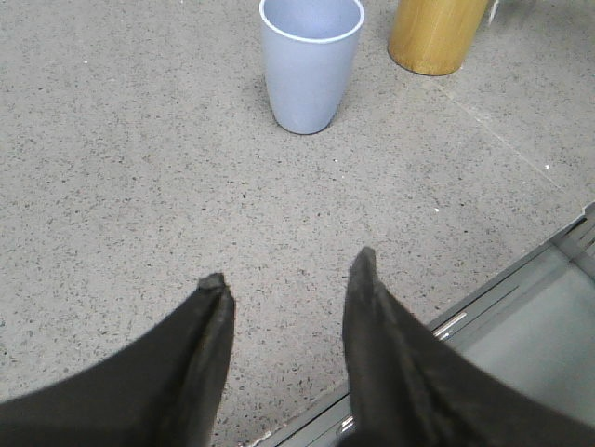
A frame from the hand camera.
- Which is closest to the camera between the surface at (10, 406) and the surface at (556, 207)?
- The surface at (10, 406), I think.
- The surface at (166, 242) and the surface at (542, 164): how much farther off is the second one (m)?
- That's about 0.068 metres.
- please estimate depth for the surface at (184, 101)
Report lengths in m.
- It's about 0.428 metres away.
- Verify: the surface at (336, 321) has smaller depth from the camera than the surface at (197, 303).
- Nope.
- how far is the surface at (166, 242) from the surface at (184, 101) in real life
Report lengths in m.
- The distance is about 0.154 metres.
- What's the straight distance from the surface at (10, 406) over to the surface at (197, 303) (m)?
- That's roughly 0.040 metres.
